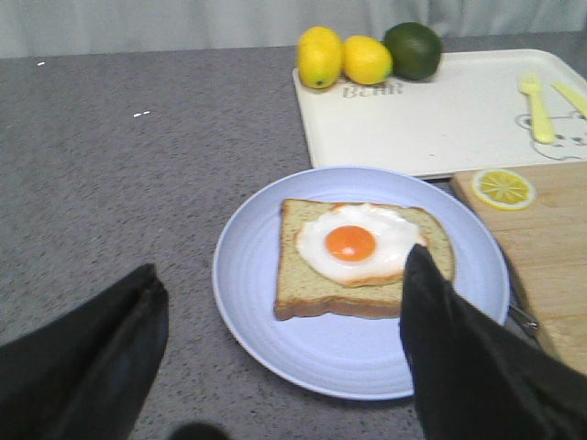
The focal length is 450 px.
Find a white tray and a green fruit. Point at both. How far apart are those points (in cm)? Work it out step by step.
White tray: at (459, 121), depth ≈ 54.5 cm
Green fruit: at (415, 45), depth ≈ 58.2 cm
Offset across the image ≈ 11.3 cm
Depth offset = 58.2 - 54.5 = 3.7 cm
Distance = √(offset across the image² + depth offset²) = √(11.3² + 3.7²) = 11.9 cm
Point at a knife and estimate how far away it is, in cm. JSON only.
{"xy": [573, 96], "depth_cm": 58.2}
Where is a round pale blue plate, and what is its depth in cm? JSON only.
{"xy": [339, 357], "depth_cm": 32.1}
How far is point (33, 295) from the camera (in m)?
0.368
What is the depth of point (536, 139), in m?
0.510
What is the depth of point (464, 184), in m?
0.437
